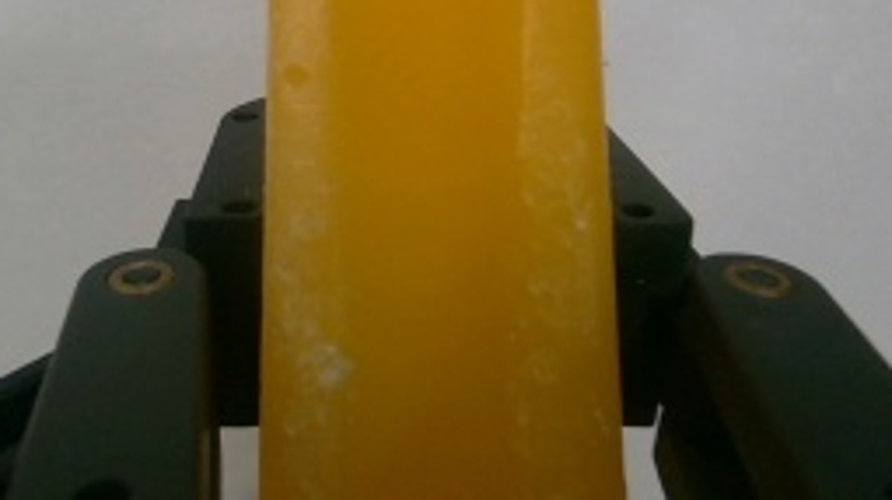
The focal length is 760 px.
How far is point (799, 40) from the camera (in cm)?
18.1
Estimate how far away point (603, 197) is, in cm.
7.6
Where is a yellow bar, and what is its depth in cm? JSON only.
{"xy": [442, 484], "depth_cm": 6.9}
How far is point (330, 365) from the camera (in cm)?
7.1
